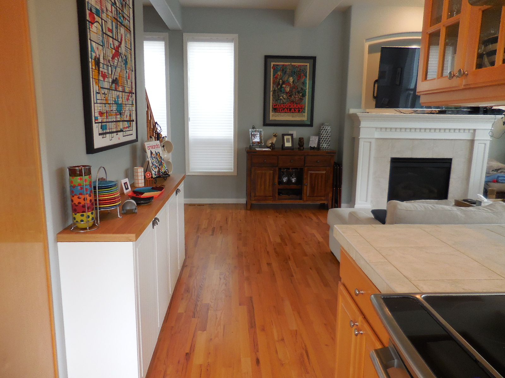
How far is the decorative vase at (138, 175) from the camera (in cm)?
297.3
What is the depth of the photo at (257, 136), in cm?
588.3
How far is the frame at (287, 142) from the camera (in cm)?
590.3
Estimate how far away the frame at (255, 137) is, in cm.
588.3
